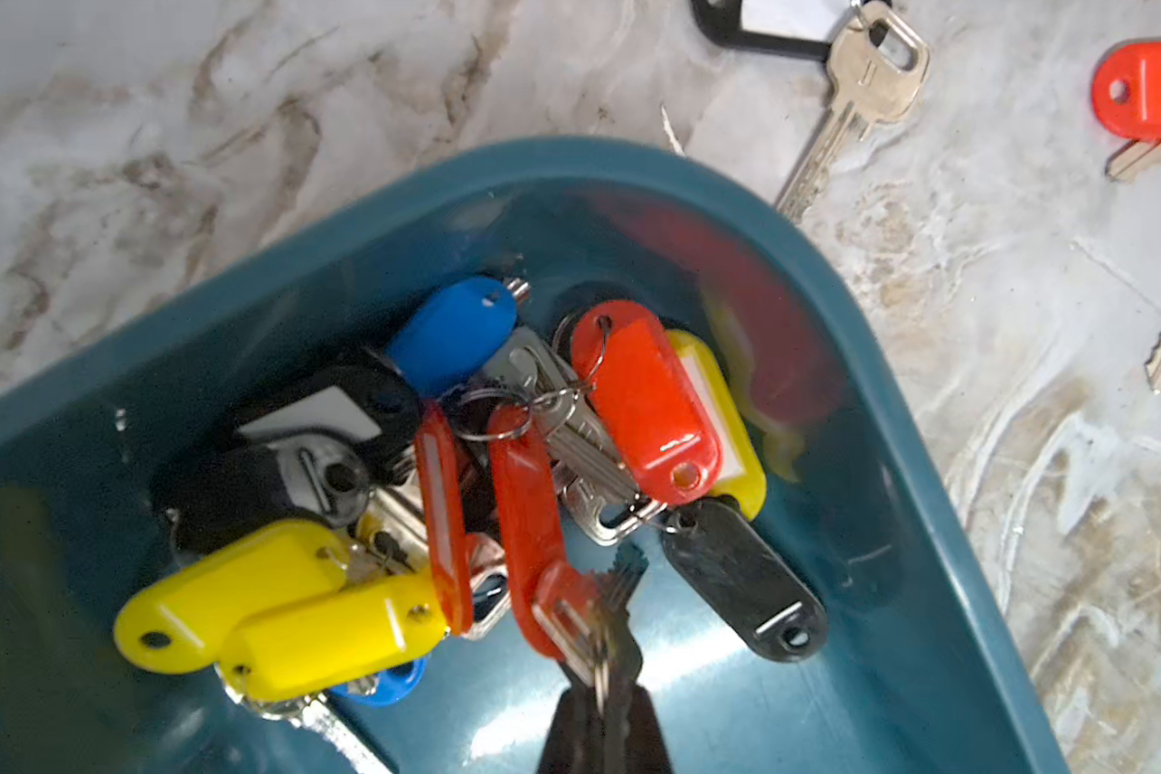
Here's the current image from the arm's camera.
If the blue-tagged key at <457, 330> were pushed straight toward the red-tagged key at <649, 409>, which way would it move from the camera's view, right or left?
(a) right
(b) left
(a) right
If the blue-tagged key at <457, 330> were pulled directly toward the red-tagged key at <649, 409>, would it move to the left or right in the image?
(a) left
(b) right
(b) right
